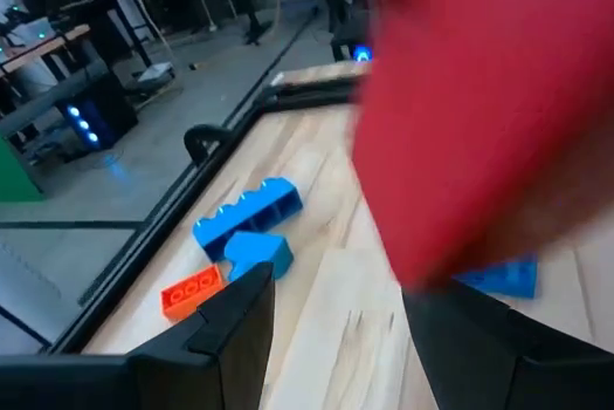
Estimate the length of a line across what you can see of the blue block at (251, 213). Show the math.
Actual span: about 12.5 cm
Endpoints: (200, 245), (293, 188)
Span in pixels = sqrt((293 - 200)^2 + (245 - 188)^2) = 109 px
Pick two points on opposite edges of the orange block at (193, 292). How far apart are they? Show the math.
Actual span: about 6.5 cm
Endpoints: (162, 310), (221, 278)
Span in pixels = sqrt((221 - 162)^2 + (310 - 278)^2) = 67 px
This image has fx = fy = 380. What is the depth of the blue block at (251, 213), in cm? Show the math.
Depth = focal length * actual span / span in pixels = 380 * 12.5 / 109 = 43.6 cm
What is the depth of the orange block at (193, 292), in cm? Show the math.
Depth = focal length * actual span / span in pixels = 380 * 6.5 / 67 = 36.9 cm
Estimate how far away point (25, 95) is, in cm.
308.3
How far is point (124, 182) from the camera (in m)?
2.681
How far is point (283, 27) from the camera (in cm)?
445.1
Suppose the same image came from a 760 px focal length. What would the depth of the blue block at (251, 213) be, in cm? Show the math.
Depth = focal length * actual span / span in pixels = 760 * 12.5 / 109 = 87.2 cm
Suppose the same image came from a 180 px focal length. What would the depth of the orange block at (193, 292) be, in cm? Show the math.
Depth = focal length * actual span / span in pixels = 180 * 6.5 / 67 = 17.5 cm
